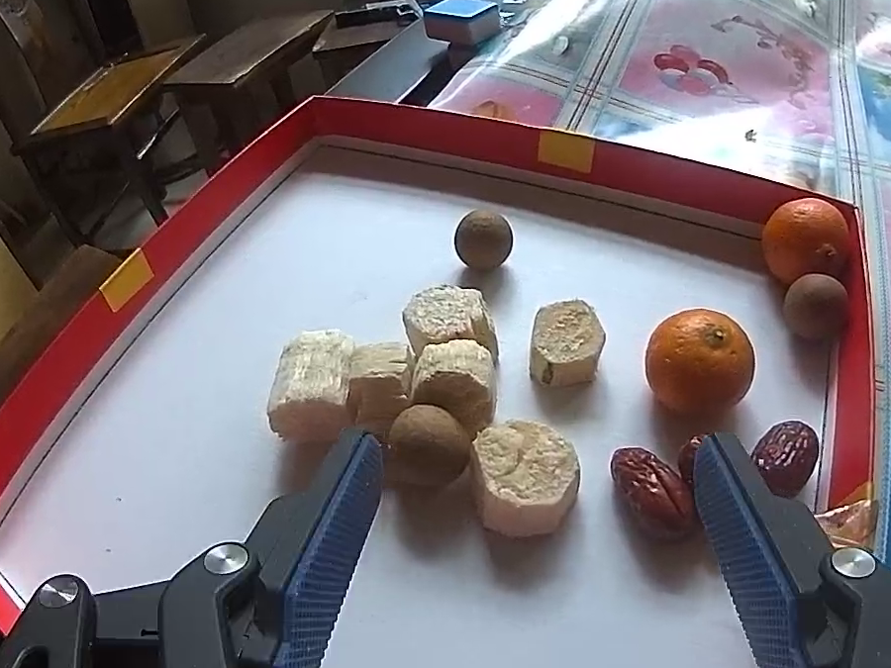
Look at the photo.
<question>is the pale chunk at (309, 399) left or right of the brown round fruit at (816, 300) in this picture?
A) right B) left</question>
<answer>B)</answer>
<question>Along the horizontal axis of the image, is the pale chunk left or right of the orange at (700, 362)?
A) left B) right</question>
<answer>A)</answer>
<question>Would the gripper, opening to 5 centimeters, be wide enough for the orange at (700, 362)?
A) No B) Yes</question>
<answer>B)</answer>
